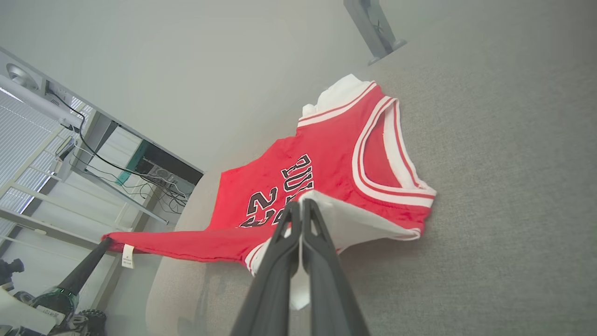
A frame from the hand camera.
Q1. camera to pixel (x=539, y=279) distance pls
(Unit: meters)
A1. I'd say 0.151 metres.

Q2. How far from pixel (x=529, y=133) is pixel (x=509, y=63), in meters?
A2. 0.100 metres

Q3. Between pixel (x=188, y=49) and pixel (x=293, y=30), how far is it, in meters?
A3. 0.340 metres

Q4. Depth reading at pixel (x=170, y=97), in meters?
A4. Maybe 0.869 metres.

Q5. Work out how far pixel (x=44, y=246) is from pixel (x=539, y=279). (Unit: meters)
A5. Around 2.913 metres.

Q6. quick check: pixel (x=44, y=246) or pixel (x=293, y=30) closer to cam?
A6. I'd say pixel (x=293, y=30).

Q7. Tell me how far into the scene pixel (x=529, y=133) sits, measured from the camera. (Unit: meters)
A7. I'd estimate 0.191 metres.

